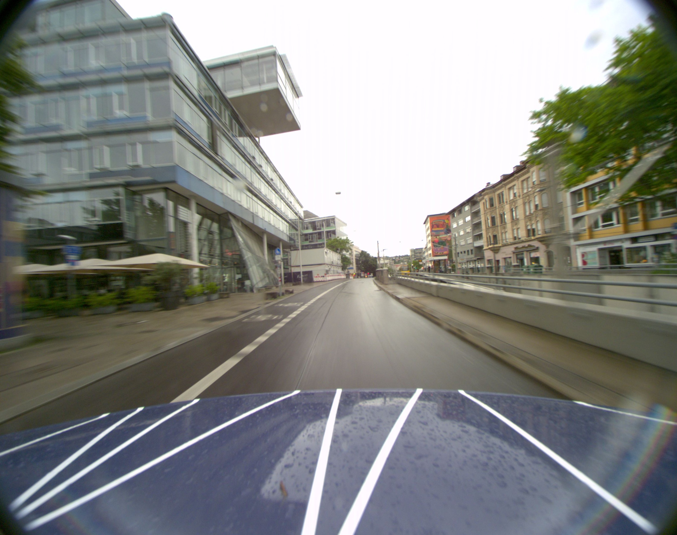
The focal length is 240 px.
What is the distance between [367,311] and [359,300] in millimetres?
3034

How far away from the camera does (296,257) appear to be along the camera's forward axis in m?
41.2

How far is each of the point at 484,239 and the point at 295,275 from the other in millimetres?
40775

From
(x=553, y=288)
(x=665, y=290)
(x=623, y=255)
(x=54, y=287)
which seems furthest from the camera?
(x=623, y=255)

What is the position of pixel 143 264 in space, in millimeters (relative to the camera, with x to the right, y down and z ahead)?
(-9929, -267, 12000)

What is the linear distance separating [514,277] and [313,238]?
2359 inches

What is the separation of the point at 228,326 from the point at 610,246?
3881 cm

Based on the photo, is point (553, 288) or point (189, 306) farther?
point (189, 306)

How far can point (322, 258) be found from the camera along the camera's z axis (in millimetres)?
40458

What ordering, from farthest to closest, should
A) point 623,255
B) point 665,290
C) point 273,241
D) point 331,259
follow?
point 331,259 > point 273,241 > point 623,255 > point 665,290

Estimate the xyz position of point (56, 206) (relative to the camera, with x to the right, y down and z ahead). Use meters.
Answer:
(-18.90, -4.23, 15.86)

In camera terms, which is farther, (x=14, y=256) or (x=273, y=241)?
(x=273, y=241)

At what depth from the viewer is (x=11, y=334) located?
5524 millimetres

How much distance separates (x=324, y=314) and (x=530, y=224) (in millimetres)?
43416

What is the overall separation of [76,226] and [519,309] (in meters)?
24.5

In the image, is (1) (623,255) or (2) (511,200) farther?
(2) (511,200)

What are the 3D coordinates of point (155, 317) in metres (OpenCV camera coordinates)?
(-7.93, 2.04, 10.23)

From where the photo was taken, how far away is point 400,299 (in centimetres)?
1109

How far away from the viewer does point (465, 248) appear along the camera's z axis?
60.2 meters

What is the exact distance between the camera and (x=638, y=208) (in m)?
23.2

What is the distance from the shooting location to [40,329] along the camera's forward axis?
915 cm

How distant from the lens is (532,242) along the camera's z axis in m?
37.4

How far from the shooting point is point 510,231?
42.7m
